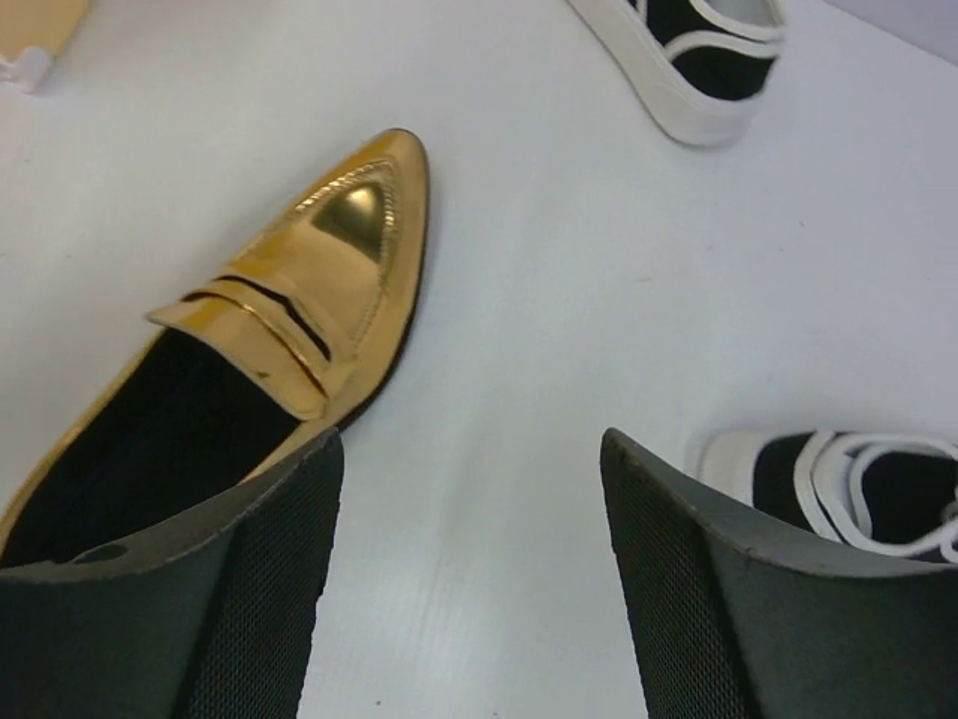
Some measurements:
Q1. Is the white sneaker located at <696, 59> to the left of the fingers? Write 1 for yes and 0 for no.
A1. 0

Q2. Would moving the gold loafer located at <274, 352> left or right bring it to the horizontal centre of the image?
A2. Right.

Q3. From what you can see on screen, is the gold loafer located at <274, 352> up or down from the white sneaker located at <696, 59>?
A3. Down.

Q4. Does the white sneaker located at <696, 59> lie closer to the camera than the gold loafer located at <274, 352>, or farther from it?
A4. Farther.

